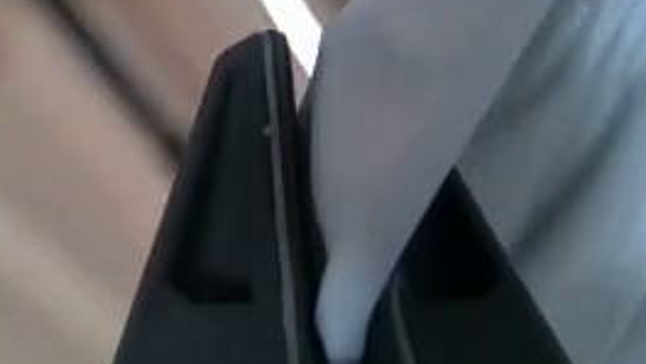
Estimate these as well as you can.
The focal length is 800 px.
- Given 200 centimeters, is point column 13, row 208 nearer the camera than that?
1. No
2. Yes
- 2
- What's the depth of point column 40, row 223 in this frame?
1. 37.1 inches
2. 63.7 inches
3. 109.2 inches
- 1
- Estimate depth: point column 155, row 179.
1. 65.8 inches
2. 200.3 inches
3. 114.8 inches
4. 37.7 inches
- 4
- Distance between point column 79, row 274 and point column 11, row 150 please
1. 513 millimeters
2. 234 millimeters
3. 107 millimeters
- 2
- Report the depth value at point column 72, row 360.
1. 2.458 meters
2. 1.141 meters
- 2
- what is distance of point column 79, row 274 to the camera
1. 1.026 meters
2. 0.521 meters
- 1
